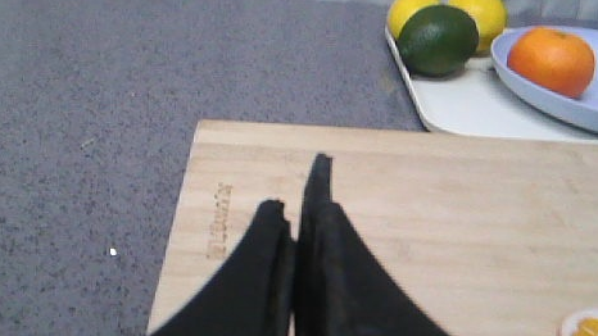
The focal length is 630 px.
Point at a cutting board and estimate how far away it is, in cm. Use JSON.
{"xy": [506, 235], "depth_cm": 37.1}
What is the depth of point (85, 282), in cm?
32.9
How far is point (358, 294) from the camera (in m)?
0.085
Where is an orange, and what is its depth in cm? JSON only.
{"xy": [552, 58], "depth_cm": 55.2}
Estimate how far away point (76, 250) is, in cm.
35.1
